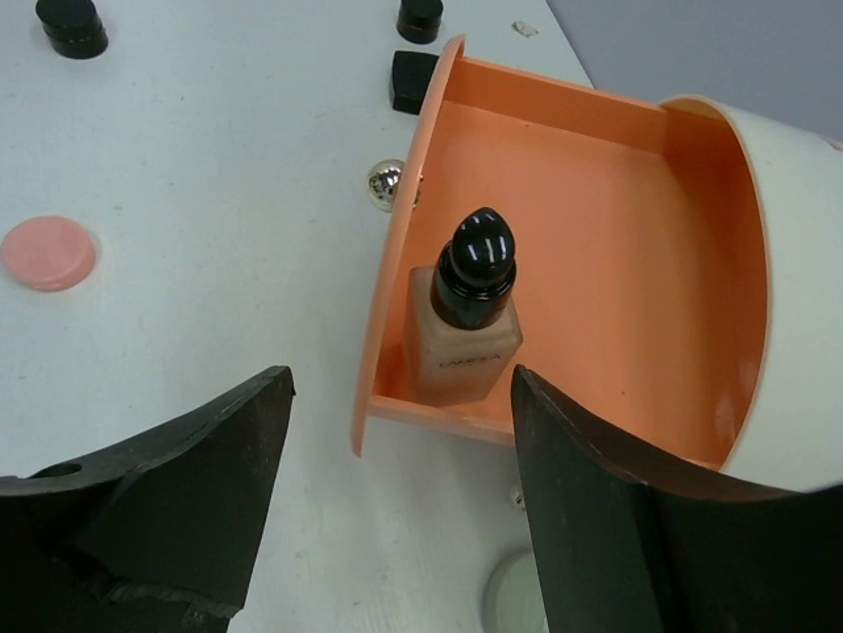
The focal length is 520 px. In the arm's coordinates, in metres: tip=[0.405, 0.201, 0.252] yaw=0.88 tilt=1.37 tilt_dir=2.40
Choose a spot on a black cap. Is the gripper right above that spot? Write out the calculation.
Black cap: at (472, 284)
Spot straight below the gripper: (376, 421)
Error right in the picture ≈ 0.015 m
Error up in the picture ≈ 0.020 m
Picture right, in the arm's axes = (cos(yaw), sin(yaw)) = (cos(0.88), sin(0.88)) = (0.637, 0.771)
Picture up, in the arm's axes = (-sin(yaw), cos(yaw)) = (-0.771, 0.637)
Move = error right · picture right + error up · picture up = 0.015 · (0.637, 0.771) + 0.020 · (-0.771, 0.637) = (-0.006, 0.024) m
Goal = tip + move = (0.405, 0.201) + (-0.006, 0.024) = (0.399, 0.225) m
Distance to move = √((-0.006)² + 0.024²) = 0.025 m
Lined up (within 0.02 m)? 0.025 ≥ 0.02, so no
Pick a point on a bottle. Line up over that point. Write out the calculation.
Bottle: at (464, 336)
Spot straight below the gripper: (376, 421)
Error right in the picture ≈ 0.019 m
Error up in the picture ≈ 0.016 m
Picture right, in the arm's axes = (cos(yaw), sin(yaw)) = (cos(0.88), sin(0.88)) = (0.637, 0.771)
Picture up, in the arm's axes = (-sin(yaw), cos(yaw)) = (-0.771, 0.637)
Move = error right · picture right + error up · picture up = 0.019 · (0.637, 0.771) + 0.016 · (-0.771, 0.637) = (0.000, 0.025) m
Goal = tip + move = (0.405, 0.201) + (0.000, 0.025) = (0.405, 0.226) m
Distance to move = √(0.000² + 0.025²) = 0.025 m
Already lined up (within 0.02 m)? 0.025 ≥ 0.02, so no
